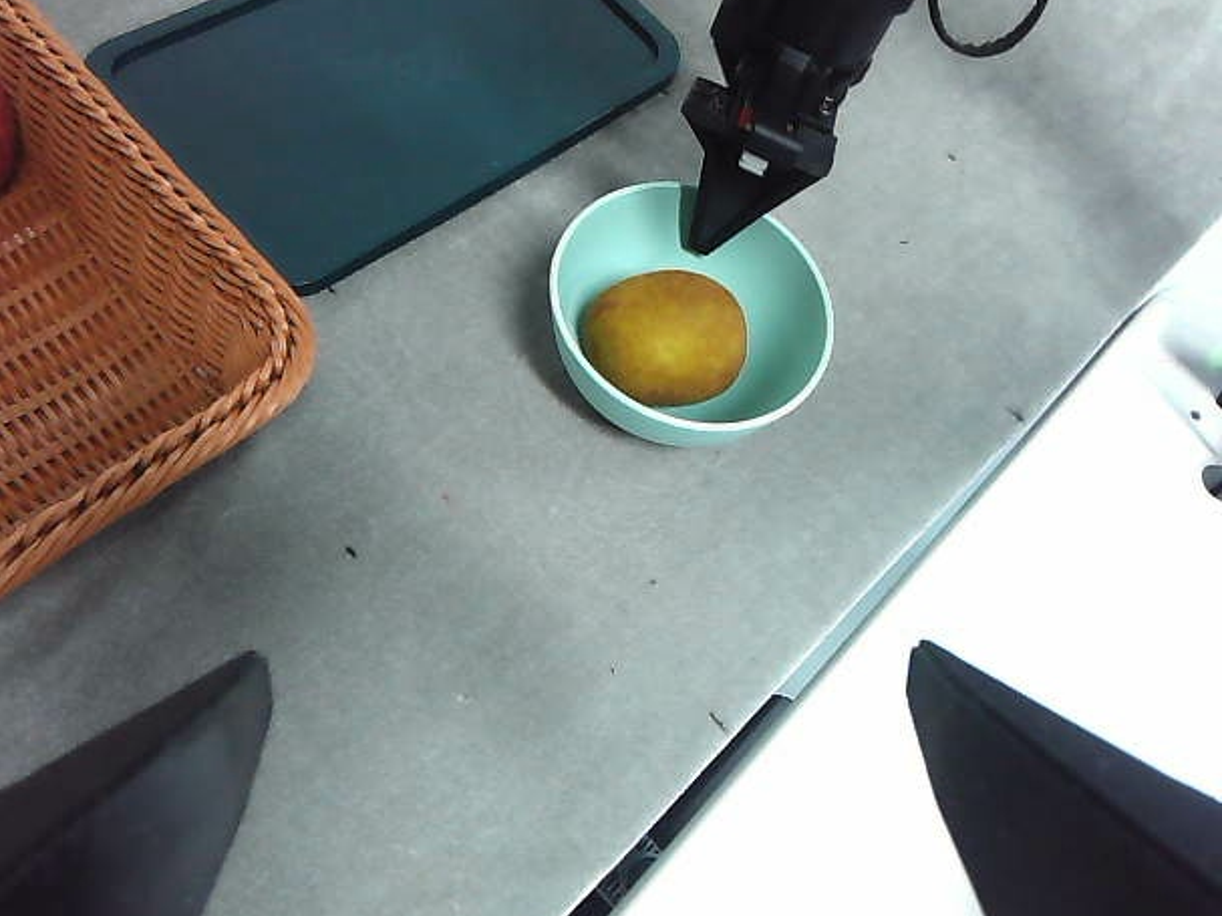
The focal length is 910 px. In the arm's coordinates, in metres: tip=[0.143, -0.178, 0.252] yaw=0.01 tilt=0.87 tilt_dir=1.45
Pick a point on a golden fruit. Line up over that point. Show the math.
Golden fruit: pixel (663, 337)
Where the gripper would land: (495, 844)
Gap right in the picture: about 0.055 m
Gap up in the picture: about 0.185 m
Picture right, in the arm's axes = (cos(yaw), sin(yaw)) = (cos(0.01), sin(0.01)) = (1.000, 0.010)
Picture up, in the arm's axes = (-sin(yaw), cos(yaw)) = (-0.010, 1.000)
Move = gap right * picture right + gap up * picture up = 0.055 * (1.000, 0.010) + 0.185 * (-0.010, 1.000) = (0.053, 0.186) m
New position = tip + move = (0.143, -0.178) + (0.053, 0.186) = (0.196, 0.008) m
Length of the move = sqrt(0.053^2 + 0.186^2) = 0.193 m
Already lined up (within 0.02 m)? 0.193 >= 0.02, so no
